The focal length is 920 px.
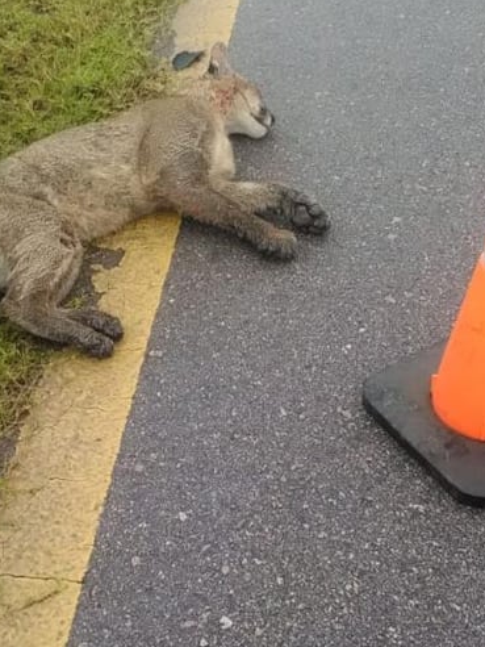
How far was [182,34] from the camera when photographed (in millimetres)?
5323

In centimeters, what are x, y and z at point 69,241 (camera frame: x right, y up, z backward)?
(-72, 34, -380)

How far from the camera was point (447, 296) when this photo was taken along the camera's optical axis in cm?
357

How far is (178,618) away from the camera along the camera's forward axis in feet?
8.36

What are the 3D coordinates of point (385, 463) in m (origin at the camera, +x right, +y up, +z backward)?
(0.45, -0.45, -2.94)

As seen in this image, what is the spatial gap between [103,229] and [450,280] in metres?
1.50

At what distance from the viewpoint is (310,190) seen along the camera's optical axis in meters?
4.18

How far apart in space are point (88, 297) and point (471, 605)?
191 centimetres

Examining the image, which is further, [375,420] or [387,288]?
[387,288]

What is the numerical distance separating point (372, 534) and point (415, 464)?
1.04 feet

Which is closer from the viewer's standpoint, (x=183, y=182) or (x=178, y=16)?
(x=183, y=182)

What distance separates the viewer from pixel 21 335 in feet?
11.4

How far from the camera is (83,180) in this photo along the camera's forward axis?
13.0ft

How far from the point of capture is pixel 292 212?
389 cm

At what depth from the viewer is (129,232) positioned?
412 centimetres

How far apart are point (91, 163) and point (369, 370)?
159cm

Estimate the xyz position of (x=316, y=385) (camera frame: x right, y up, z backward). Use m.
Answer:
(0.26, -0.22, -3.22)

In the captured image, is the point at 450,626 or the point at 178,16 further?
the point at 178,16

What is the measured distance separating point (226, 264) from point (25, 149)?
3.48ft

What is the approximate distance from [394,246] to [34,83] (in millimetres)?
2130

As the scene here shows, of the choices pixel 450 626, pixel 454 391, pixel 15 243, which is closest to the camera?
pixel 450 626

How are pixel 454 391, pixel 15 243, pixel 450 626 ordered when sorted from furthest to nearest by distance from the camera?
pixel 15 243, pixel 454 391, pixel 450 626

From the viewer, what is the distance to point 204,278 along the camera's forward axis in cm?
377
